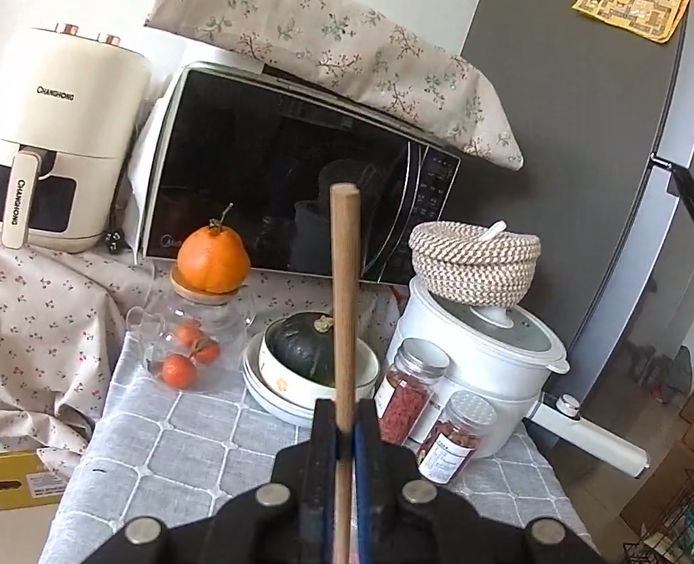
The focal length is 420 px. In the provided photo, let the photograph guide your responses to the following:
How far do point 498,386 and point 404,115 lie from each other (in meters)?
0.37

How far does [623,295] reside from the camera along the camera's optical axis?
0.56 metres

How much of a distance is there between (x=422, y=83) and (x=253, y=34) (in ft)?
0.83

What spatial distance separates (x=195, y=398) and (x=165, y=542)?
16.80 inches

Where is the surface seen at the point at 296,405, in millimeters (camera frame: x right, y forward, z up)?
(-57, 447, -136)

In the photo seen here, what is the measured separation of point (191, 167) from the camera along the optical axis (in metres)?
0.46

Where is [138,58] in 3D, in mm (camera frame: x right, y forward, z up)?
(-273, 445, 300)

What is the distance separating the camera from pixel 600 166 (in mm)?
604

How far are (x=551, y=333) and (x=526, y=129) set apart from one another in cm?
42.5

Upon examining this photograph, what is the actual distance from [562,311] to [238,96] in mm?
600

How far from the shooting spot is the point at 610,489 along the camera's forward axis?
1016mm

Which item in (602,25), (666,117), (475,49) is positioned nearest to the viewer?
(666,117)

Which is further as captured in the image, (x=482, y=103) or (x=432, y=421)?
(x=482, y=103)

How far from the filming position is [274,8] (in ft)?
1.29

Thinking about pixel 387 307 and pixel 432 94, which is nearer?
pixel 432 94

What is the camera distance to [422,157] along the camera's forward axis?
60.7 cm

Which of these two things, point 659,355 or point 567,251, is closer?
point 567,251

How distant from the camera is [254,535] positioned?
6.2 centimetres

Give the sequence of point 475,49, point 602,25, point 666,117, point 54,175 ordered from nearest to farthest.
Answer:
point 54,175
point 666,117
point 602,25
point 475,49

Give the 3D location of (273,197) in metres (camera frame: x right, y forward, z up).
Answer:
(-0.096, 0.532, 0.110)

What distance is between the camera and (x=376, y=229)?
0.64 m

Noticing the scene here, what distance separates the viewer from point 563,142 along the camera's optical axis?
2.181 ft

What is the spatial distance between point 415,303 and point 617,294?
35.5 centimetres
